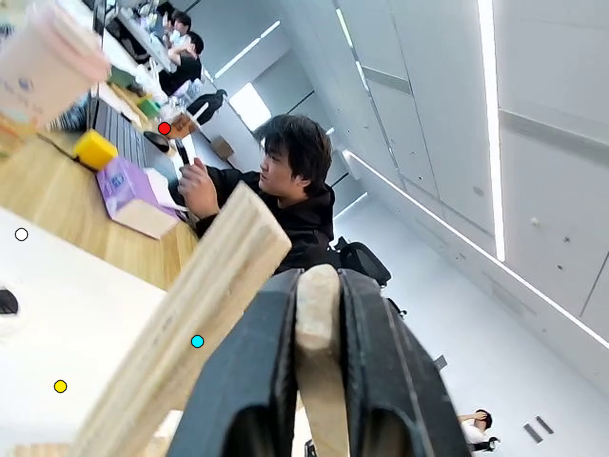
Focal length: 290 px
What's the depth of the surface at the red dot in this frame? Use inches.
About 39.3 inches.
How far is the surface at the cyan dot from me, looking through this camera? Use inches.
Depth: 5.2 inches.
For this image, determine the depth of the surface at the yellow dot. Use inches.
The depth is 9.6 inches.
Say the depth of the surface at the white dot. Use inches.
Roughly 11.9 inches.
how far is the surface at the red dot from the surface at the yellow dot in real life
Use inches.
That's roughly 38.2 inches.
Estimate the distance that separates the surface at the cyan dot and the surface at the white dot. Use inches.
Approximately 12.3 inches.
